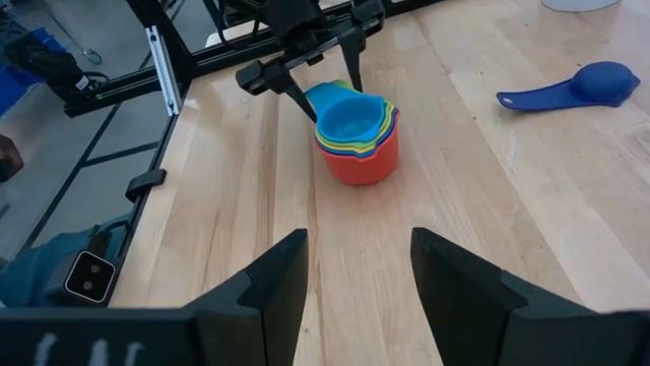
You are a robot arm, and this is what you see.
the spot at 215,81 to the spot at 142,227 depth separation = 19.6cm.
the spot at 553,136 distance to camera = 31.7cm.
nearer the camera, the spot at 290,302 or the spot at 312,250 = The spot at 290,302.
the spot at 257,199 distance from viewpoint = 37.6cm.
distance from the spot at 215,81 to the spot at 257,199 = 32.7cm.
the spot at 72,218 distance to camera = 179.4cm.
